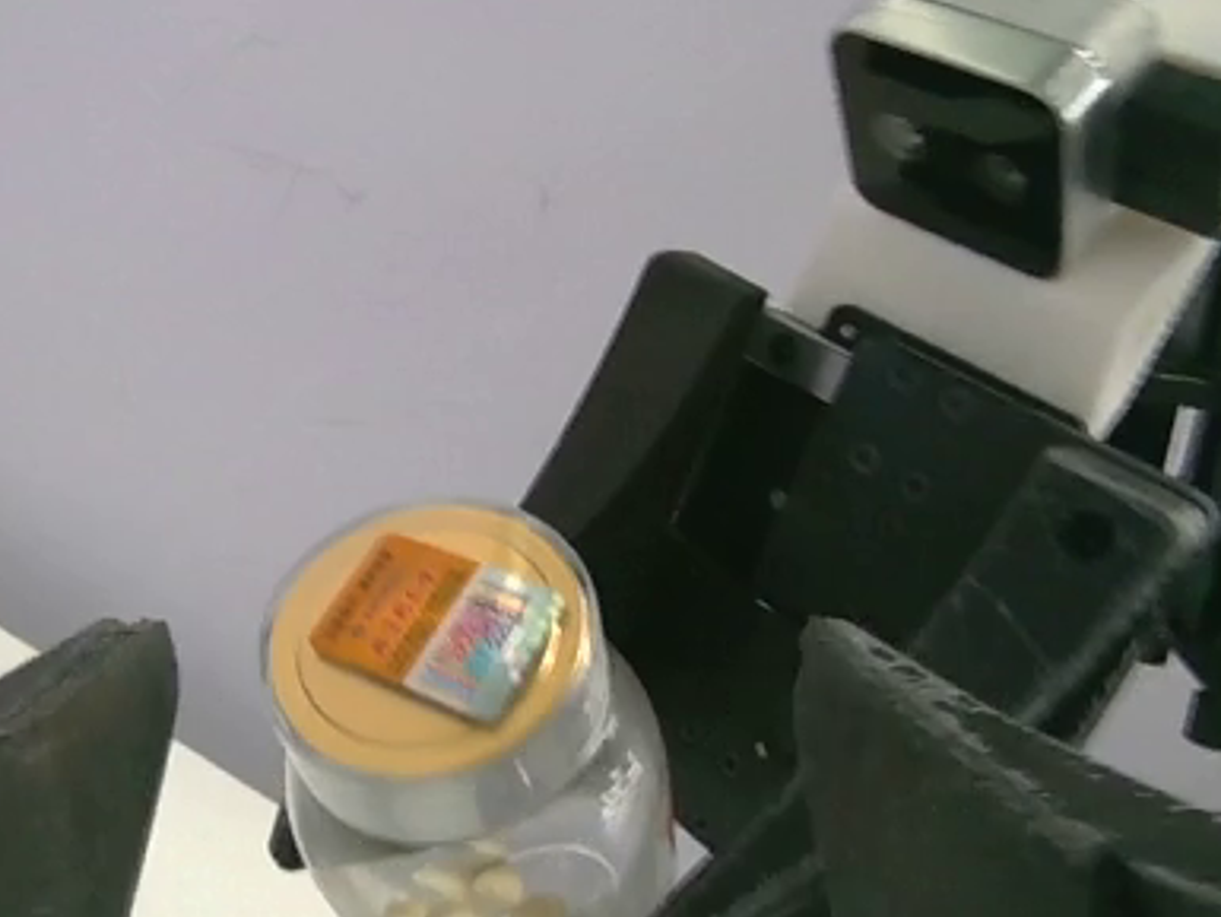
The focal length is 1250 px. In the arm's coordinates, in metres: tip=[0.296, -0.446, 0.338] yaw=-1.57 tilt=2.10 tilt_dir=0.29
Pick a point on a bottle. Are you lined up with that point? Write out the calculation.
Bottle: pixel (480, 801)
Where the gripper would land if it went straight down: (477, 648)
Error right in the picture ~ 0.005 m
Error up in the picture ~ -0.018 m
Picture right, in the arm's axes = (cos(yaw), sin(yaw)) = (cos(-1.57), sin(-1.57)) = (0.001, -1.000)
Picture up, in the arm's axes = (-sin(yaw), cos(yaw)) = (1.000, 0.001)
Move = error right * picture right + error up * picture up = 0.005 * (0.001, -1.000) + (-0.018) * (1.000, 0.001) = (-0.018, -0.005) m
New position = tip + move = (0.296, -0.446) + (-0.018, -0.005) = (0.278, -0.451) m
Distance to move = sqrt((-0.018)**2 + (-0.005)**2) = 0.019 m
Lined up (within 0.02 m)? 0.019 < 0.02, so yes
